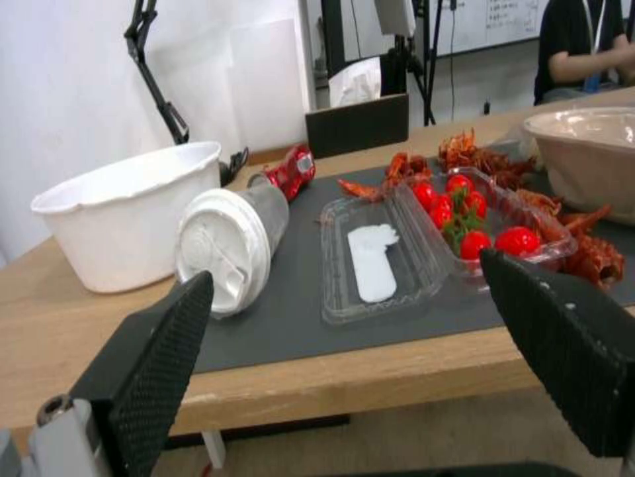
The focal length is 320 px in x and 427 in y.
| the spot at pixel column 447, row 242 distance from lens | 313 mm |
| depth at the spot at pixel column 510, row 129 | 649 mm |
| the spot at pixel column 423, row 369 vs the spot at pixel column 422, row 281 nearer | the spot at pixel column 423, row 369 |
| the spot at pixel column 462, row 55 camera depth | 2505 mm |
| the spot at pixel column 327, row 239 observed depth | 388 mm |
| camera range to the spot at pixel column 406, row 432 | 1039 mm |
